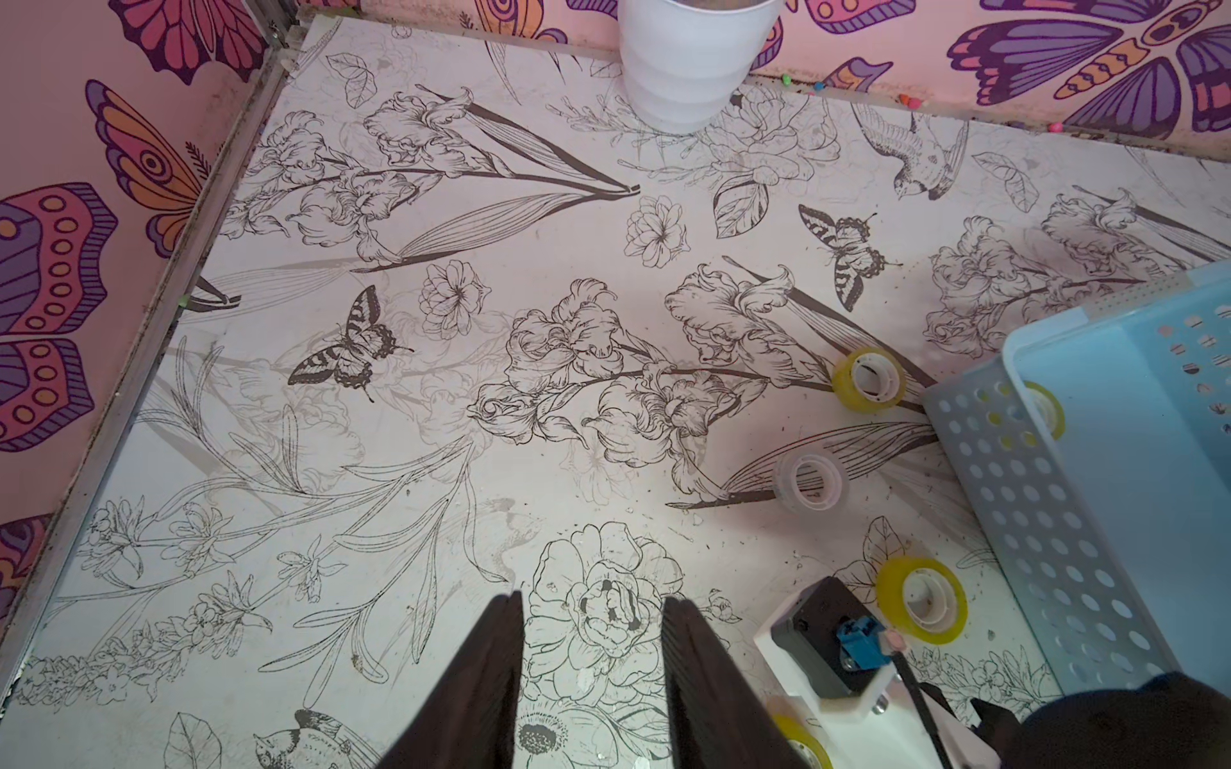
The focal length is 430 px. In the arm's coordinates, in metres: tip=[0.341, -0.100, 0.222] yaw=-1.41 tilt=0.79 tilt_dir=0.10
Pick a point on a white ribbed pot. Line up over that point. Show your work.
White ribbed pot: pixel (690, 49)
Where the gripper would land: (579, 559)
Error right in the picture ≈ 0.075 m
Error up in the picture ≈ 0.319 m
Picture right, in the arm's axes = (cos(yaw), sin(yaw)) = (cos(-1.41), sin(-1.41)) = (0.160, -0.987)
Picture up, in the arm's axes = (-sin(yaw), cos(yaw)) = (0.987, 0.160)
Move = error right × picture right + error up × picture up = 0.075 × (0.160, -0.987) + 0.319 × (0.987, 0.160) = (0.327, -0.023) m
Goal = tip + move = (0.341, -0.100) + (0.327, -0.023) = (0.668, -0.123) m
Distance to move = √(0.327² + (-0.023)²) = 0.328 m
Lined up already (within 0.02 m)? 0.328 ≥ 0.02, so no
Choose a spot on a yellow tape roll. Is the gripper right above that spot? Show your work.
Yellow tape roll: pixel (921, 596)
Where the gripper would land: (579, 559)
Error right in the picture ≈ 0.236 m
Error up in the picture ≈ -0.025 m
Picture right, in the arm's axes = (cos(yaw), sin(yaw)) = (cos(-1.41), sin(-1.41)) = (0.160, -0.987)
Picture up, in the arm's axes = (-sin(yaw), cos(yaw)) = (0.987, 0.160)
Move = error right × picture right + error up × picture up = 0.236 × (0.160, -0.987) + (-0.025) × (0.987, 0.160) = (0.013, -0.237) m
Goal = tip + move = (0.341, -0.100) + (0.013, -0.237) = (0.354, -0.337) m
Distance to move = √(0.013² + (-0.237)²) = 0.237 m
Lined up (within 0.02 m)? 0.237 ≥ 0.02, so no
